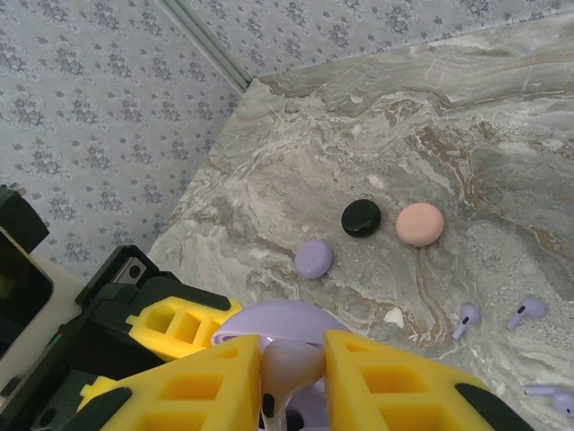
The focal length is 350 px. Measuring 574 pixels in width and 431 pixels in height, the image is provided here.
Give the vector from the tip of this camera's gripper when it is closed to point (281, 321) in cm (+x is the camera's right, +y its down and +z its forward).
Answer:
(-0.3, -0.5, 0.8)

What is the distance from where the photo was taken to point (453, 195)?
1.254ft

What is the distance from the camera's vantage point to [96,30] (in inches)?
25.32

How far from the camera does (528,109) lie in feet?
1.246

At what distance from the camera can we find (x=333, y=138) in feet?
1.797

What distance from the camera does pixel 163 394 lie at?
0.065 m

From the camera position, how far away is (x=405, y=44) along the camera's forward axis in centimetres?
57.5

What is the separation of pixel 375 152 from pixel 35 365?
1.428 feet

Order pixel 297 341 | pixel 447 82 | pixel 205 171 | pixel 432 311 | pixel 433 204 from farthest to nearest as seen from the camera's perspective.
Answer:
pixel 205 171 > pixel 447 82 > pixel 433 204 > pixel 432 311 > pixel 297 341

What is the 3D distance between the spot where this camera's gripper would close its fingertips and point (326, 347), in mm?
10

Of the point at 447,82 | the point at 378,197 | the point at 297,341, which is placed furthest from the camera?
the point at 447,82

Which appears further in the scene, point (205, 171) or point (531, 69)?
point (205, 171)

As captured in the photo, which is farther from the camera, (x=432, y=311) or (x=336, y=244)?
(x=336, y=244)

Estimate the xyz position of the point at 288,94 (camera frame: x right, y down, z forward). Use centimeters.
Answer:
(-0.1, -23.9, 69.6)

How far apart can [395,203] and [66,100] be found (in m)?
0.598

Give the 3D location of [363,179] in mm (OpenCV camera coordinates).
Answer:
(100, -48, 469)

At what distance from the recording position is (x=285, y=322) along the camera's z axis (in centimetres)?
10.1

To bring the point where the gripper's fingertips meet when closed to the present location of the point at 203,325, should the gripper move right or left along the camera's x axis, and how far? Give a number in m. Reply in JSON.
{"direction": "left", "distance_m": 0.032}

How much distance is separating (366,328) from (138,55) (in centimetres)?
67.4

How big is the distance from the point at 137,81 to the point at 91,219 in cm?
29.2

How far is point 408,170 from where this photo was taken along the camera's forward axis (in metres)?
0.433

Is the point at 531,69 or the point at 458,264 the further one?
the point at 531,69

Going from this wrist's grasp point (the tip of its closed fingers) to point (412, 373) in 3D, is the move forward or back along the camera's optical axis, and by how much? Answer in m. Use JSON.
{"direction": "back", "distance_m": 0.024}

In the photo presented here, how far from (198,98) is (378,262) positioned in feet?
1.998

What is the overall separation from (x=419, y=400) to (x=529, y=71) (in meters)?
0.475

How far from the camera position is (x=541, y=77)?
391mm

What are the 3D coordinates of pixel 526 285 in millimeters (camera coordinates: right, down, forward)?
(205, 61, 300)
